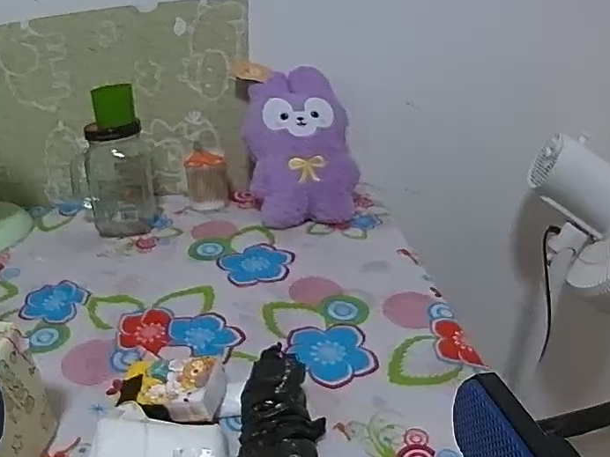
Question: i need to know: does the black crumpled bag at pixel (277, 412) go farther from the camera or closer to the camera when it's moved to the purple plush rabbit?
[A] closer
[B] farther
Answer: B

Question: Which side of the image would the black crumpled bag at pixel (277, 412) move toward on its way to the white folded cloth at pixel (145, 456), the left or the right?
[A] right
[B] left
Answer: B

Question: i need to know: does the purple plush rabbit go farther from the camera or closer to the camera when it's moved to the cartoon tissue pack?
[A] farther
[B] closer
Answer: B

Question: For moving the purple plush rabbit to the black crumpled bag at pixel (277, 412), state the direction in the image: up or down.
[A] up
[B] down
Answer: B

